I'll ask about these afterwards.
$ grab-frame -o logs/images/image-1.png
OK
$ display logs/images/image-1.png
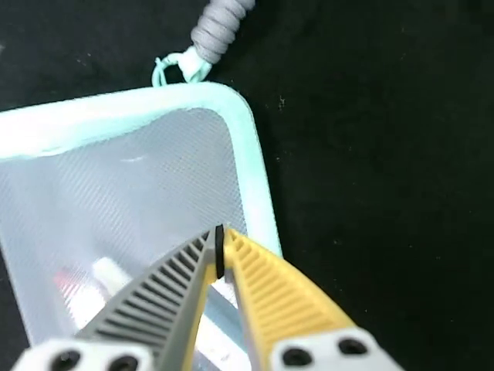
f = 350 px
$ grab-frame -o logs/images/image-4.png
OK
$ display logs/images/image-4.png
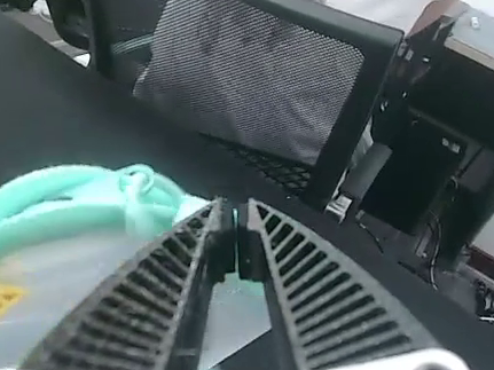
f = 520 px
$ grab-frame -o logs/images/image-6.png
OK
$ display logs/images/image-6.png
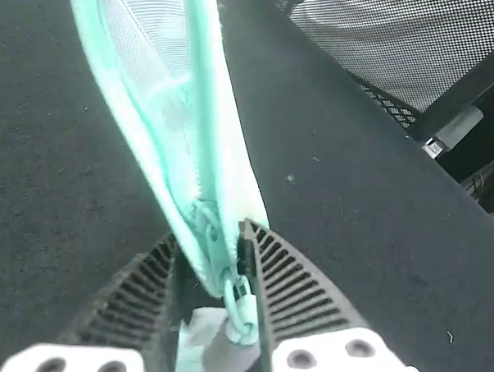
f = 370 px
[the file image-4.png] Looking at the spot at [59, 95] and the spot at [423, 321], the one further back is the spot at [59, 95].
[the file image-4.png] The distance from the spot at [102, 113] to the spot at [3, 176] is 144 mm.
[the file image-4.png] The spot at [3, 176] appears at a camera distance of 448 mm.
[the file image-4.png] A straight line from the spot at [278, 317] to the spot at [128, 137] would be 466 mm long.
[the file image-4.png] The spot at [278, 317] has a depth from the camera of 101 mm.
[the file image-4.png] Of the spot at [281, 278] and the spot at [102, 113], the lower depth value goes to the spot at [281, 278].
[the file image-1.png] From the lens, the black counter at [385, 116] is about 170 mm away.
